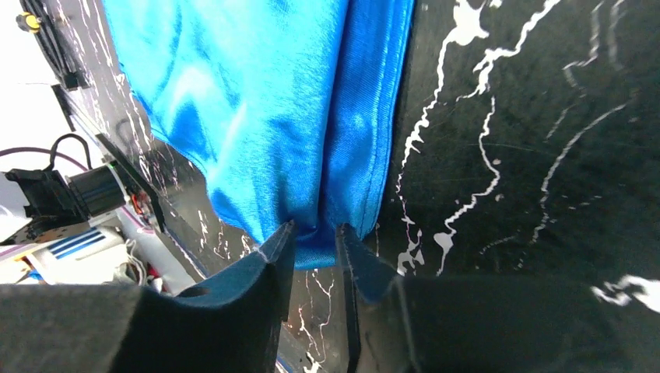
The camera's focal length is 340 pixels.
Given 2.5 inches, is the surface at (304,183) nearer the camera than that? No.
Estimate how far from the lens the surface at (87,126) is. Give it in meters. About 0.559 meters.
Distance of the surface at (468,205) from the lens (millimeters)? About 106 millimeters.
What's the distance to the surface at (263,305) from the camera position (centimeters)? About 8.7 centimeters.
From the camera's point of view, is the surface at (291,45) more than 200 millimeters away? No.
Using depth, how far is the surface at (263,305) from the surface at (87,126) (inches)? About 24.7 inches.
